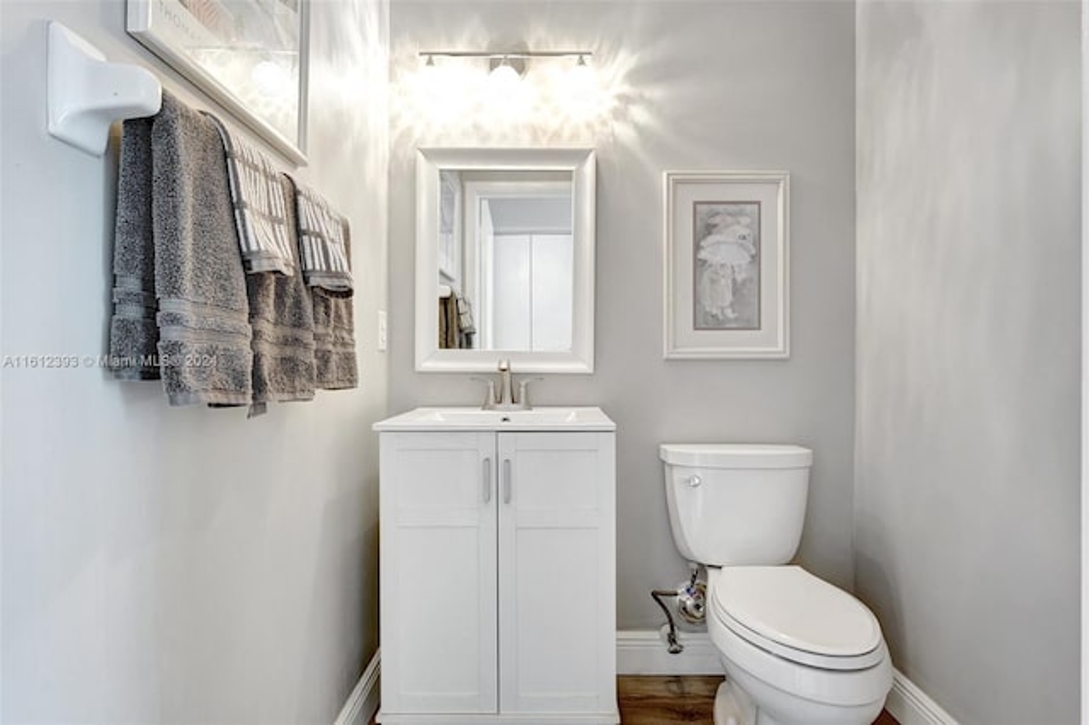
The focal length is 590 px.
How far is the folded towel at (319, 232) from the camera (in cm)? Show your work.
Edges: (294, 180), (350, 296)
True size ~ 24.1 cm
Apparent size = sqrt((350 - 294)**2 + (296 - 180)**2) = 129 px
Distance from the camera = focal length * true size / apparent size = 590 * 24.1 / 129 = 110.2 cm
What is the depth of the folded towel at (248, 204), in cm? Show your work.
Edges: (204, 112), (293, 275)
True size ~ 27.7 cm
Apparent size = sqrt((293 - 204)**2 + (275 - 112)**2) = 186 px
Distance from the camera = focal length * true size / apparent size = 590 * 27.7 / 186 = 87.9 cm
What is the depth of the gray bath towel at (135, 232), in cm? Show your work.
Edges: (133, 120), (132, 379)
True size ~ 32.8 cm
Apparent size = sqrt((133 - 132)**2 + (379 - 120)**2) = 259 px
Distance from the camera = focal length * true size / apparent size = 590 * 32.8 / 259 = 74.7 cm
